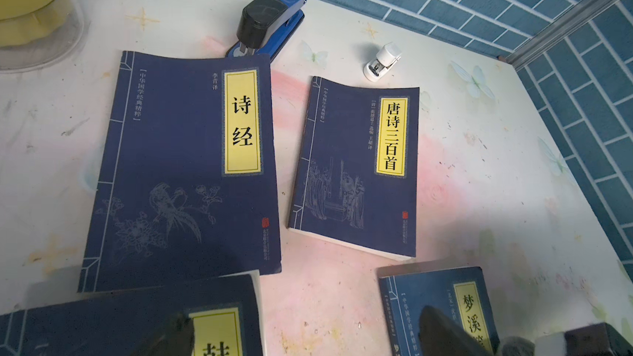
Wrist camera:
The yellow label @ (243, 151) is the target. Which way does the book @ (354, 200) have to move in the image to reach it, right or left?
left

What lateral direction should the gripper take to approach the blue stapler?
left

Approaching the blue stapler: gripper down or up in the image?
up

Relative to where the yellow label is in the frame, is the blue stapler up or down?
up

